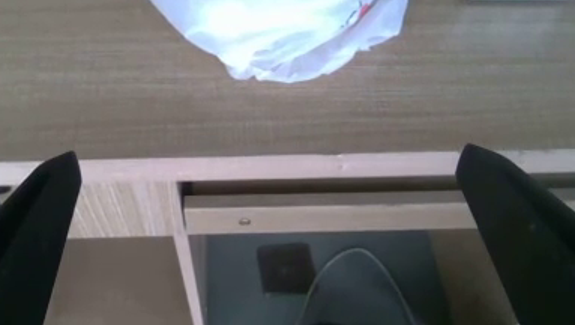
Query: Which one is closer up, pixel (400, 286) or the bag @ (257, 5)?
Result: Between pixel (400, 286) and the bag @ (257, 5), the one that comes first in depth is the bag @ (257, 5).
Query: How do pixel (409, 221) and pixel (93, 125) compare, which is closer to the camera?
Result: Between pixel (409, 221) and pixel (93, 125), the lens is nearest to pixel (93, 125).
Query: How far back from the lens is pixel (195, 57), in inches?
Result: Looking through the camera, pixel (195, 57) is about 15.3 inches away.
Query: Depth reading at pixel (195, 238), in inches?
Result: The camera sees pixel (195, 238) at a depth of 22.5 inches.
